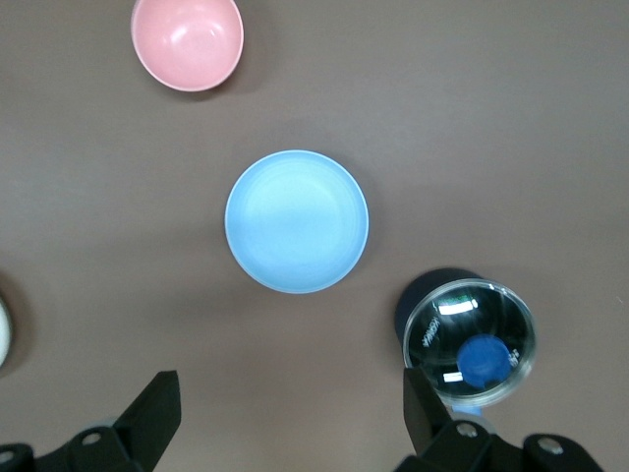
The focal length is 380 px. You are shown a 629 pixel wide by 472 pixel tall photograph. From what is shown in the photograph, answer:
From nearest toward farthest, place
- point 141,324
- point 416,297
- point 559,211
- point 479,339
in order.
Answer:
1. point 479,339
2. point 416,297
3. point 559,211
4. point 141,324

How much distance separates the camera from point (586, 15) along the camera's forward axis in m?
0.50

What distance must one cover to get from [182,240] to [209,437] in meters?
0.32

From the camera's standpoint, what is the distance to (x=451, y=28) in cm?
50.3

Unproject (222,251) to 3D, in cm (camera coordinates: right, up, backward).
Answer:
(-13.8, -2.0, -55.8)

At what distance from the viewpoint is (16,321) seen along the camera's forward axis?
574mm

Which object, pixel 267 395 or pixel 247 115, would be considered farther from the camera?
pixel 267 395

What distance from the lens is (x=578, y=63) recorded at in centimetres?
50.7

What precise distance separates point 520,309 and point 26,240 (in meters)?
0.70

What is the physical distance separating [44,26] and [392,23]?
18.50 inches

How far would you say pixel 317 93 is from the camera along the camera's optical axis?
0.52 meters

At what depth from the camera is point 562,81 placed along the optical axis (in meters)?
0.51

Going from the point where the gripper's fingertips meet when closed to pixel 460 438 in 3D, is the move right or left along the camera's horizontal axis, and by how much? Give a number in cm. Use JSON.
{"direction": "right", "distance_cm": 4.9}

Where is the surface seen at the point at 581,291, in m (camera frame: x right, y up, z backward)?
(0.391, -0.080, -0.557)

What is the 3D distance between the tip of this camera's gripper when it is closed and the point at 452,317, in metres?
0.36

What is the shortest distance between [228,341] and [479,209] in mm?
417

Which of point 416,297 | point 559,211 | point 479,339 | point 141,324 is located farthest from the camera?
point 141,324

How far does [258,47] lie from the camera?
1.681ft

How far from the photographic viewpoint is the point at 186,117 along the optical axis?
1.736ft

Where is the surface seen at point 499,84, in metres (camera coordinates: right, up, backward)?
(0.249, 0.209, -0.514)

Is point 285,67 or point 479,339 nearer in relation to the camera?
point 479,339

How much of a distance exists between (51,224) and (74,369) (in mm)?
227

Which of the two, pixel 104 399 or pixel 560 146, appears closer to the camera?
pixel 560 146

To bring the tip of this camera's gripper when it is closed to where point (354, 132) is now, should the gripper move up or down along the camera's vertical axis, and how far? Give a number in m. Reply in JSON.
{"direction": "up", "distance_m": 0.206}

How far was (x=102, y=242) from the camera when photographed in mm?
556

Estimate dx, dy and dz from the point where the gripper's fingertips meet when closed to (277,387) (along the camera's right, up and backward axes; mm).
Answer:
(-50, -173, -424)

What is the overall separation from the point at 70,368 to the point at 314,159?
495 mm
